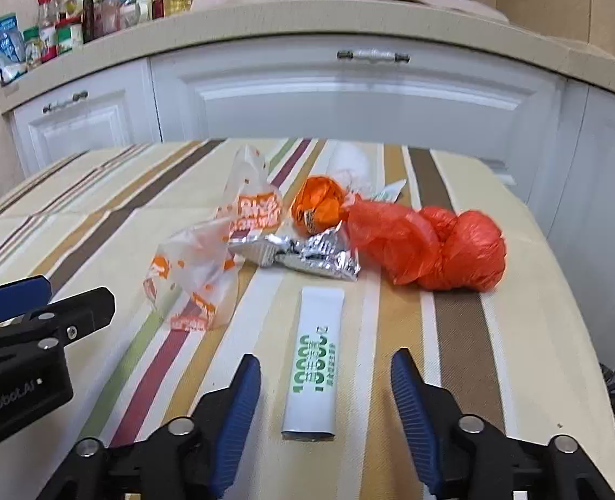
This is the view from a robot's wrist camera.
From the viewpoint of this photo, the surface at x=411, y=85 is 0.522 m away.
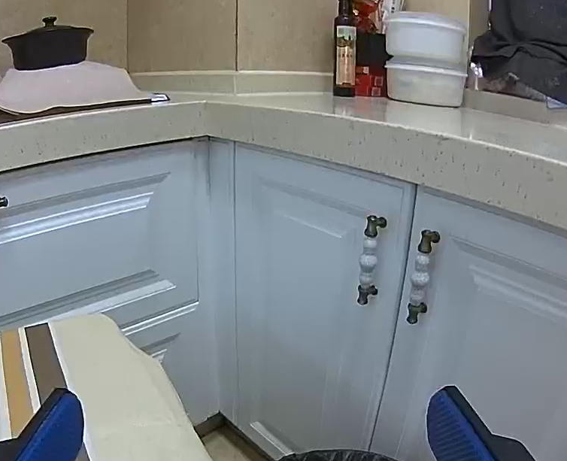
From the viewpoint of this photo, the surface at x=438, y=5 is 0.988 m away.
